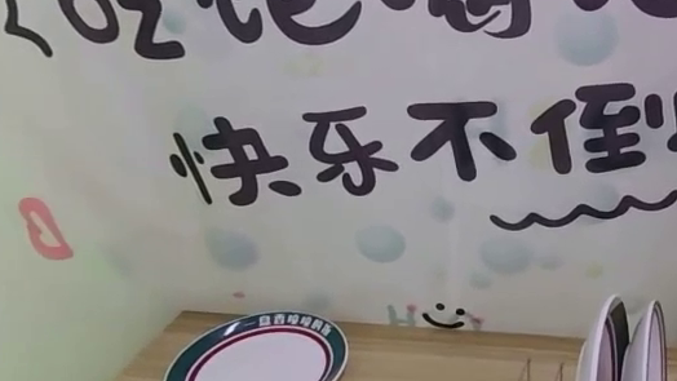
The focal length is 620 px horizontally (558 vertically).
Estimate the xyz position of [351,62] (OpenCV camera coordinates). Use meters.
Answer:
(0.014, -0.137, 0.621)

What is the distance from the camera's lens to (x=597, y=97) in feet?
1.78

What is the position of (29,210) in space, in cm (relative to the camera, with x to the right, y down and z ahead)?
(-29.4, 2.3, 71.0)

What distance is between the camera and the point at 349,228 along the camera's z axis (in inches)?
28.96

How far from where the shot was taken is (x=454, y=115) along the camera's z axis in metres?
0.61

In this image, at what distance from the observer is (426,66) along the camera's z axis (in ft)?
1.97

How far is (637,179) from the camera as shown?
1.883 feet

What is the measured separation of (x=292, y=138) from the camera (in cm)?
67.7

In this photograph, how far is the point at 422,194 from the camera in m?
0.68

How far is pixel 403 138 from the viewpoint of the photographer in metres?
0.65

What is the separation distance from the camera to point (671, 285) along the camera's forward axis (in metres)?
0.64

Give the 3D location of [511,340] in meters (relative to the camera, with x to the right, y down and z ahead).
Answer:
(0.209, 0.205, 0.732)
